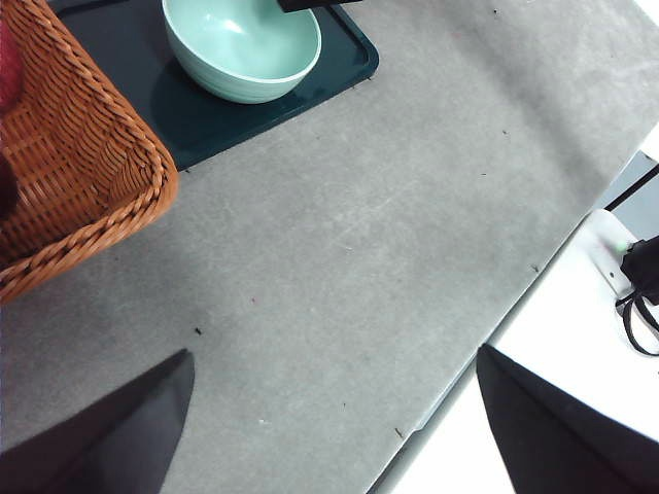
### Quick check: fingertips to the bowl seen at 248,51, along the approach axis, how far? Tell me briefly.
Something like 34.5 cm.

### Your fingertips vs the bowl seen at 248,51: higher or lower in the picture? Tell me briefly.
The fingertips are lower in the picture.

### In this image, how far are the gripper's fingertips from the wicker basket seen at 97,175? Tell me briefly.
25.1 cm in a straight line.

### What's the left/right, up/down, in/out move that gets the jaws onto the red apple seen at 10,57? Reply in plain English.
18.7 cm to the left, 8.0 cm up and 18.2 cm forward to reach the red apple seen at 10,57.

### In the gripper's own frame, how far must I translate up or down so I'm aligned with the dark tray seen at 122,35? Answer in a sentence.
The gripper's vertical error to the dark tray seen at 122,35, expressed in its own frame, is 9.8 cm up.

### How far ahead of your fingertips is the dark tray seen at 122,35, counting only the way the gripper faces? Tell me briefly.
30.4 cm from the fingertips.

